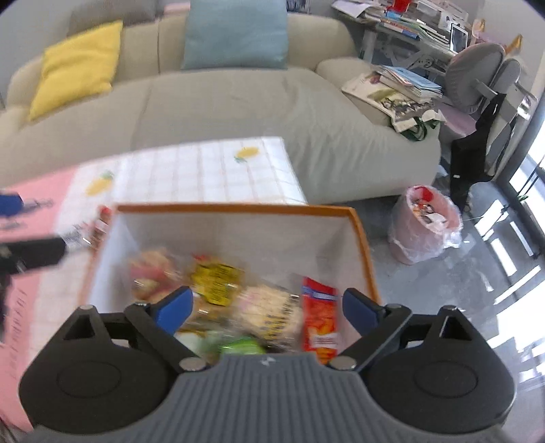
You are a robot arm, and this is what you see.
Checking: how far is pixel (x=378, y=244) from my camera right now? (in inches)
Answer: 34.5 inches
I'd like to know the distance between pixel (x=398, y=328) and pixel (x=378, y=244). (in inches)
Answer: 34.8 inches
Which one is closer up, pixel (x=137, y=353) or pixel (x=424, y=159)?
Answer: pixel (x=137, y=353)
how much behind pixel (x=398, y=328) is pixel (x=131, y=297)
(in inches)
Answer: 7.2 inches
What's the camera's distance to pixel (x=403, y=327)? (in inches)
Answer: 2.8 inches
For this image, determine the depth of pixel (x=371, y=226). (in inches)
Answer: 35.5 inches
